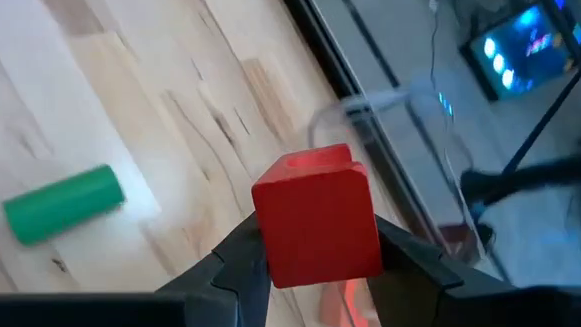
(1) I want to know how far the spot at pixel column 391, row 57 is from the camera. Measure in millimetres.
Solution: 1812 millimetres.
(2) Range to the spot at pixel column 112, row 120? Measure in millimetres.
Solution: 248 millimetres.
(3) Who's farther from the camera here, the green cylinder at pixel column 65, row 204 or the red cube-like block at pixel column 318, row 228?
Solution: The green cylinder.
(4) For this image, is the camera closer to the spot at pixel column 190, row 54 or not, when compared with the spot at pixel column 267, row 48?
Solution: Yes.
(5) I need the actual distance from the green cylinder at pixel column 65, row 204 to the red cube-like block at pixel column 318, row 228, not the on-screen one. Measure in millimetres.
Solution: 183 millimetres.
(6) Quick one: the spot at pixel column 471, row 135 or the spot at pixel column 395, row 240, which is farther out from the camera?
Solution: The spot at pixel column 471, row 135.
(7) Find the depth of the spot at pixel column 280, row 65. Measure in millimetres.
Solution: 353 millimetres.
